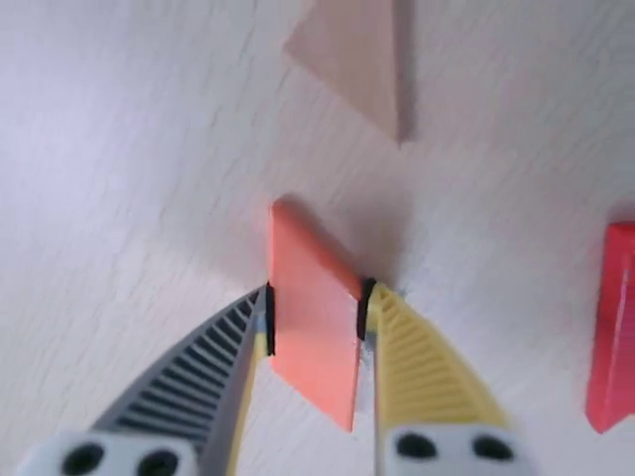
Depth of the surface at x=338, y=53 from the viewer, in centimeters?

9.0 centimeters

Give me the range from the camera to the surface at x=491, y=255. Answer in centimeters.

11.4 centimeters

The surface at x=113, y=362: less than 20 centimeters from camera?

yes

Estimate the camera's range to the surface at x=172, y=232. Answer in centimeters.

11.2 centimeters

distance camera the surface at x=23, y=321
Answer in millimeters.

125 millimeters

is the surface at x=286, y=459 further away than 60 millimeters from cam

yes

